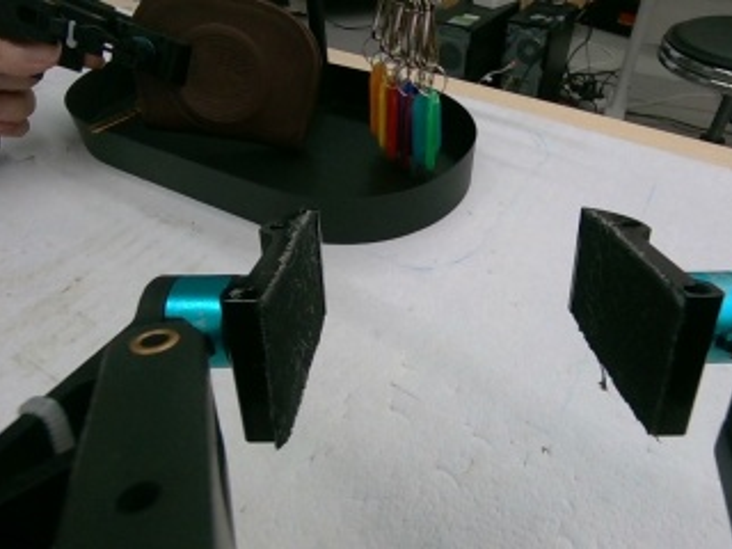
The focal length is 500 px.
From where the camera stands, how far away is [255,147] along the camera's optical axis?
1.148 ft

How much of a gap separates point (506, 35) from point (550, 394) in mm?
1631

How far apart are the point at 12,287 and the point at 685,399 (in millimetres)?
290

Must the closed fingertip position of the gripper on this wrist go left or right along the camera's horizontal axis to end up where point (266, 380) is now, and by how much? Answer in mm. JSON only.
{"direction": "left", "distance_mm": 34}

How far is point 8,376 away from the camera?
219 mm

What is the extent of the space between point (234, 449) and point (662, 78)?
2.355 m

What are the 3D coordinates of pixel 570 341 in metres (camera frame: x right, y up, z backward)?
(0.091, -0.030, -0.214)

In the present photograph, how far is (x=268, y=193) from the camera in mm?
264

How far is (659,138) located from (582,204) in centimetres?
13.7

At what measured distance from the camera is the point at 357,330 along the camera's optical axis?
22.6cm

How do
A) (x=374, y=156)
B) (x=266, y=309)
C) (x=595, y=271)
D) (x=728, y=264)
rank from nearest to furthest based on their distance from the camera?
(x=266, y=309), (x=595, y=271), (x=728, y=264), (x=374, y=156)

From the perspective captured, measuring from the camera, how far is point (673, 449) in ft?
0.575

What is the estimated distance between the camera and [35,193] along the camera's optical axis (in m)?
0.320

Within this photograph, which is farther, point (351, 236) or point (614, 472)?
point (351, 236)

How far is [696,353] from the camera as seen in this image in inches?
2.84

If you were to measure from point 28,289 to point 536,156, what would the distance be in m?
0.303

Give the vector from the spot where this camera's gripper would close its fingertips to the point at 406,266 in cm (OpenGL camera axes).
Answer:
(0.2, 1.1, -14.5)

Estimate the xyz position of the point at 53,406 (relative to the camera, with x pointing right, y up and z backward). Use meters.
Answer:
(-0.043, -0.018, -0.072)

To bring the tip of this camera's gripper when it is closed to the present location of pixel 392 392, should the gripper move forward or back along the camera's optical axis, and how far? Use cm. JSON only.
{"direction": "forward", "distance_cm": 9.0}

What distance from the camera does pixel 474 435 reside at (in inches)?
7.28

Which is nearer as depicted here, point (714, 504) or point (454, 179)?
point (714, 504)

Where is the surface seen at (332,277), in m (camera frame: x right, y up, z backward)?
(-0.016, -0.002, -0.252)

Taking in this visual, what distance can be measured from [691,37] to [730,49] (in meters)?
0.070

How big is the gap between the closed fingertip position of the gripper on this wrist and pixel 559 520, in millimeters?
102

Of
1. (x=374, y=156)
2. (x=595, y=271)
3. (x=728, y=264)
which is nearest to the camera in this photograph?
(x=595, y=271)

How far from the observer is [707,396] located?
190 millimetres

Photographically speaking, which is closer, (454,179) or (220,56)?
(454,179)
